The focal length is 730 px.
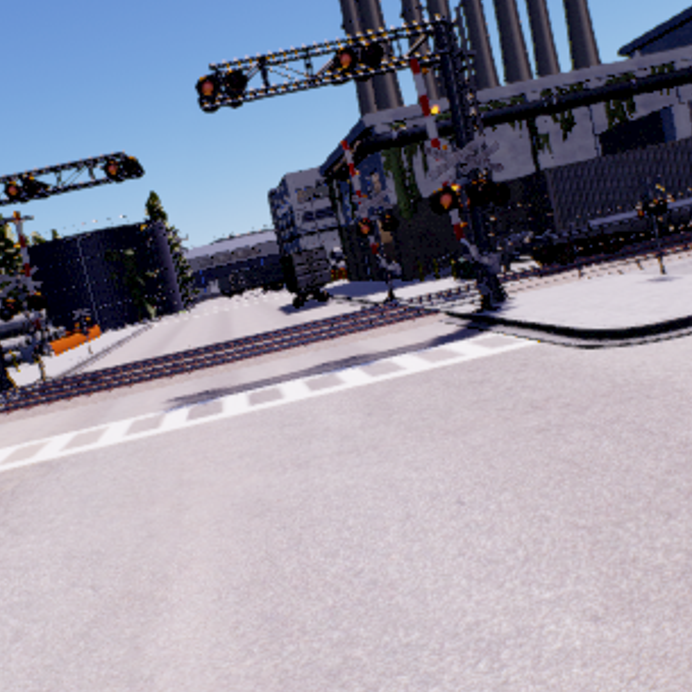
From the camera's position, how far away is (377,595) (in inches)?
238

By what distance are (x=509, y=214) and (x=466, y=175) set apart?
85.9 ft

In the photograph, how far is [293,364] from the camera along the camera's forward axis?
21.3 metres

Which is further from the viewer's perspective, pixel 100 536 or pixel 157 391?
pixel 157 391

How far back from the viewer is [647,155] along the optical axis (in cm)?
3023

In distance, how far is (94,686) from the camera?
543 cm

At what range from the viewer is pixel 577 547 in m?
6.22

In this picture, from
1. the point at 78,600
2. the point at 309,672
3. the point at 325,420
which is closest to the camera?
the point at 309,672

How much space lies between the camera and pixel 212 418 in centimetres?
1539

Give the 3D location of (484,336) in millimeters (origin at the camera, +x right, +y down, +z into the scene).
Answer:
(3428, -229, 18723)

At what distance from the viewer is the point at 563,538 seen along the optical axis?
643 cm

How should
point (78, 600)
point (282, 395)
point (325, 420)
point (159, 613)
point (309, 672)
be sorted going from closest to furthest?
point (309, 672)
point (159, 613)
point (78, 600)
point (325, 420)
point (282, 395)

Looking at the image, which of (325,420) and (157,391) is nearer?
(325,420)

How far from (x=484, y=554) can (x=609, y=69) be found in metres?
47.7

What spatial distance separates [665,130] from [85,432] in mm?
36349

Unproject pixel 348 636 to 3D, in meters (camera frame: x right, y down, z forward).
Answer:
(0.00, 2.18, 5.48)

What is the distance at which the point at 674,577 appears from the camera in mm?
5469

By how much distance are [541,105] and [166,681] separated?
152ft

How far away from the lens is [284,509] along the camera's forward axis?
8623 millimetres

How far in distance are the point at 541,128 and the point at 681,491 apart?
4416cm

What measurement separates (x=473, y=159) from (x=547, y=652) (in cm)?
1826

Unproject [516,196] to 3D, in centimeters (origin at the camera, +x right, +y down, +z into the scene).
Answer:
(1083, -971, 4801)
